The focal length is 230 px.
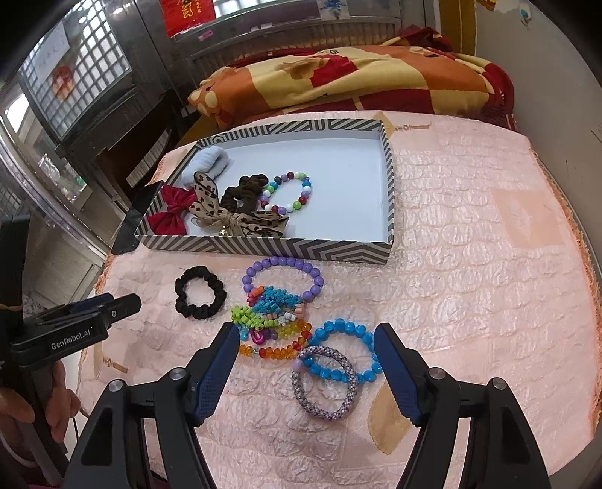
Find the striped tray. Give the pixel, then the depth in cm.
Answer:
(263, 248), 22.2 cm

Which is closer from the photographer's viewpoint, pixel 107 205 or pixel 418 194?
pixel 418 194

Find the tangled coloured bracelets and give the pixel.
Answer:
(271, 316)

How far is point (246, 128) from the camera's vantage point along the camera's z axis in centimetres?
32.9

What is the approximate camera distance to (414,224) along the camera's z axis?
0.742ft

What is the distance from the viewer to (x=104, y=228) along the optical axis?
4.894 ft

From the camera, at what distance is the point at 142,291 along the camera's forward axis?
0.256 meters

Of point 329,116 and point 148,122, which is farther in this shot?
point 148,122

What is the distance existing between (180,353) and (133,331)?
3.64 inches

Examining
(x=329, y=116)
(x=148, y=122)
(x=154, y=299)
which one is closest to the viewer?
(x=154, y=299)

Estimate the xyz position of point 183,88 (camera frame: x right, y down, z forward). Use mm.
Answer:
(-387, -574, 508)

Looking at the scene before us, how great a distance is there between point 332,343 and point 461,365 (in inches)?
4.62

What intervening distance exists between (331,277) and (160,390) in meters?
0.176

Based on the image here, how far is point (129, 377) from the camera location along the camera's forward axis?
0.199 m

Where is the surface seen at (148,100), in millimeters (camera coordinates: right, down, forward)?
(-537, -576, 511)

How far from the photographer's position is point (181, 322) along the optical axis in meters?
0.222

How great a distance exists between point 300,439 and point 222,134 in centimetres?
44.2

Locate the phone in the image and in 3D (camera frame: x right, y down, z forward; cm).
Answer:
(137, 214), at (-29.7, -9.3, 33.2)

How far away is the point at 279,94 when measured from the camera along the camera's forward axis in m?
0.323

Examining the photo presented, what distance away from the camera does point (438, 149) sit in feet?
0.914
